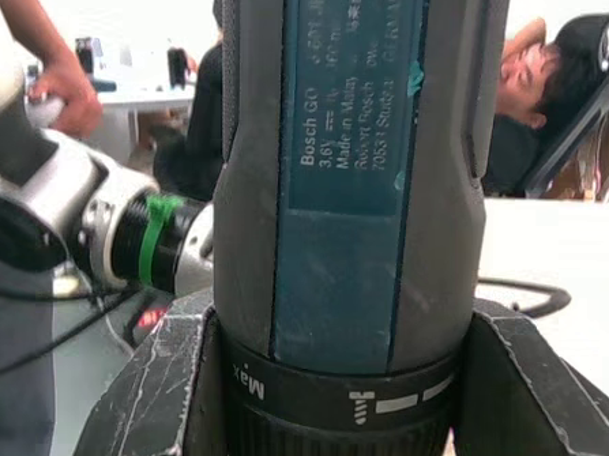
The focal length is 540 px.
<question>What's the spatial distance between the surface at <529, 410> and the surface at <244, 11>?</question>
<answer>About 5.9 cm</answer>
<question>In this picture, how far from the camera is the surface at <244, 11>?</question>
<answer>About 6.4 cm</answer>
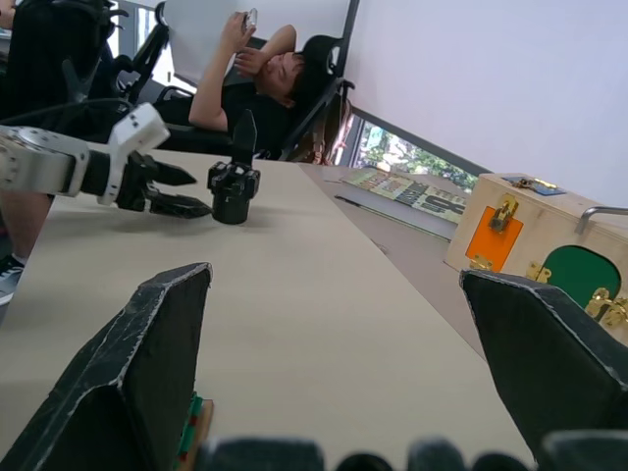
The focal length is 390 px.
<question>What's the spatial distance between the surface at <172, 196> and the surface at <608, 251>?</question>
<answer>About 47.4 cm</answer>
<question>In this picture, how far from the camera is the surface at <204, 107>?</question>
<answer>About 119.4 cm</answer>
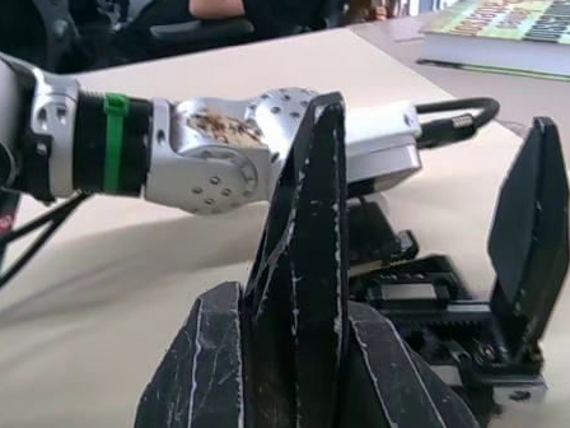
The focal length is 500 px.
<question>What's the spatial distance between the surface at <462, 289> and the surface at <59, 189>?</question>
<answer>About 20.2 cm</answer>
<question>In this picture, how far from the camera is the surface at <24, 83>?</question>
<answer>About 24.5 cm</answer>
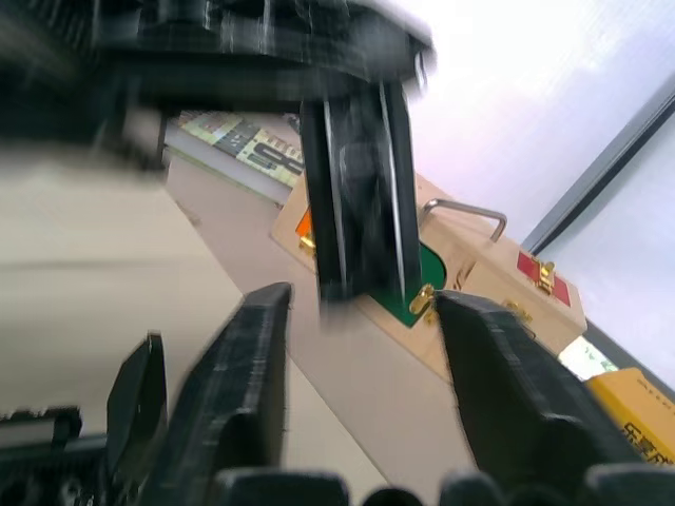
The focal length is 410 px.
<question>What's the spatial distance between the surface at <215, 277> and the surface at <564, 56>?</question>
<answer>About 70.1 cm</answer>
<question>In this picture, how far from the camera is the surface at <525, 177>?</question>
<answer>About 73.4 cm</answer>
